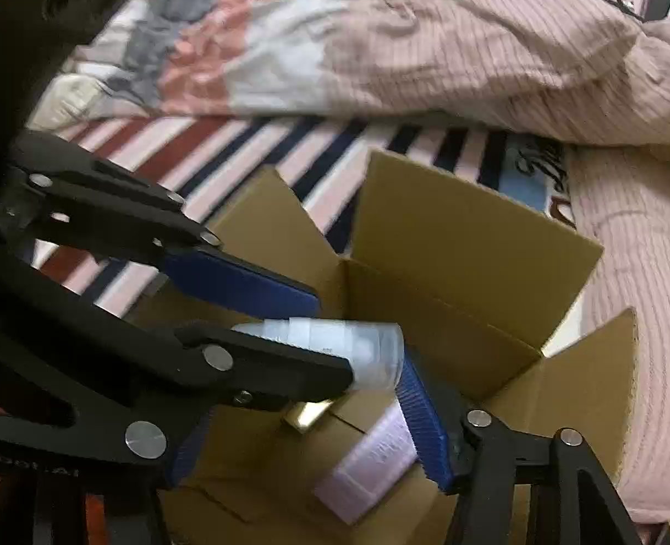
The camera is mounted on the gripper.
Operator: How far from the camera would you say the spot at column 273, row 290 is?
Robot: 12.4 centimeters
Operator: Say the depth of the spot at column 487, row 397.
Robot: 22.3 centimeters
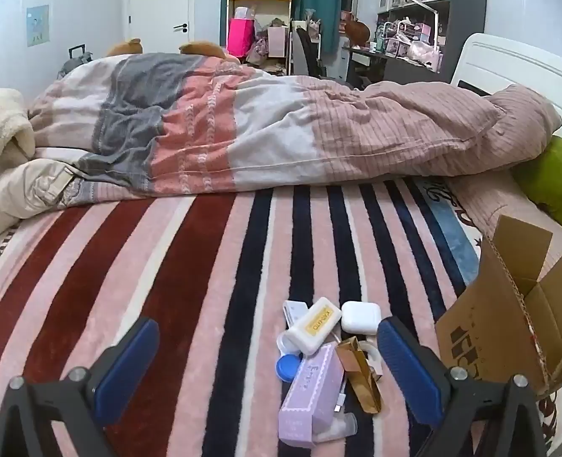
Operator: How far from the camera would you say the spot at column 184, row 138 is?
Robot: 43.0 centimeters
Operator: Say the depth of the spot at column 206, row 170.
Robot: 44.1 centimeters
